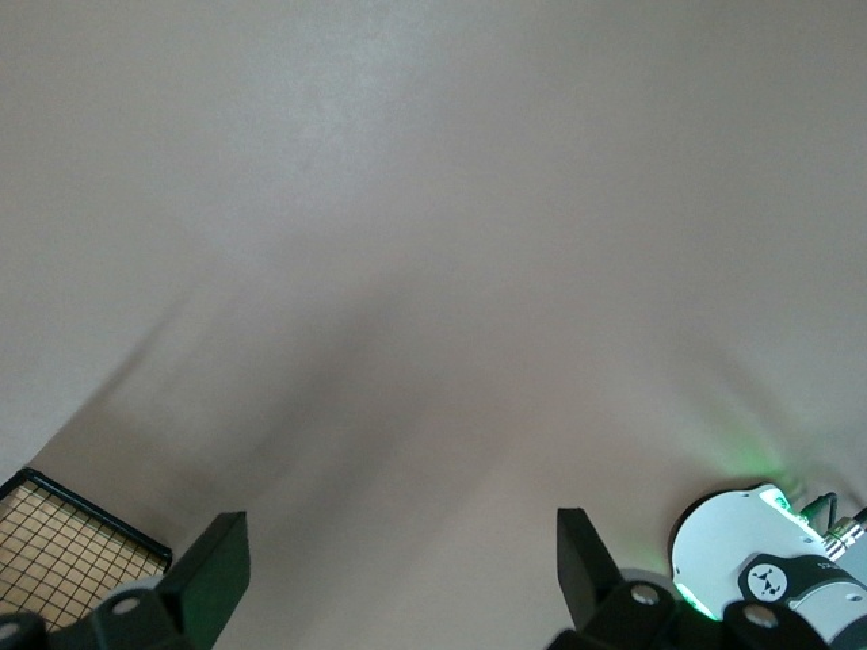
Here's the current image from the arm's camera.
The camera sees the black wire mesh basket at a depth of 43.4 cm.
